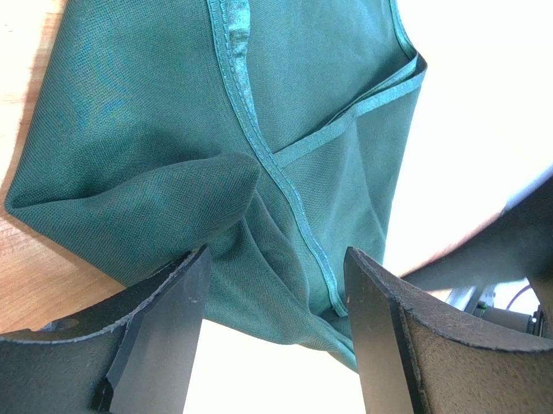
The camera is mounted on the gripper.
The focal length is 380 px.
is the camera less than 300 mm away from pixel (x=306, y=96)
yes
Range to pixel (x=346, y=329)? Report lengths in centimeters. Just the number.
22.5
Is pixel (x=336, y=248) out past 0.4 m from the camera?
no
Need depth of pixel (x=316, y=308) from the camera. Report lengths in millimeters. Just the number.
214
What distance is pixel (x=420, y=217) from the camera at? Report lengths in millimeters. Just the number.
342
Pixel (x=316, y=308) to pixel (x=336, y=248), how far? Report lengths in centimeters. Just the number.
4.0
